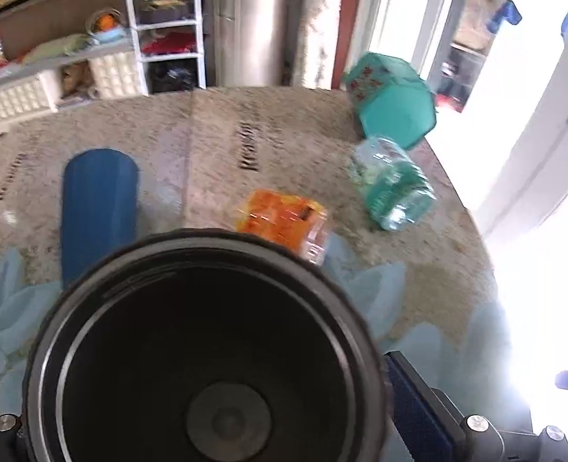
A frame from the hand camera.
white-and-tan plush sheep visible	Nope.
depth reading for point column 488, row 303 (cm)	27.4
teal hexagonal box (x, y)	column 392, row 102
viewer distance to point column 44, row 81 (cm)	127.9
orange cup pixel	column 287, row 220
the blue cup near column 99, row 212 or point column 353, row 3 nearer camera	blue cup near column 99, row 212
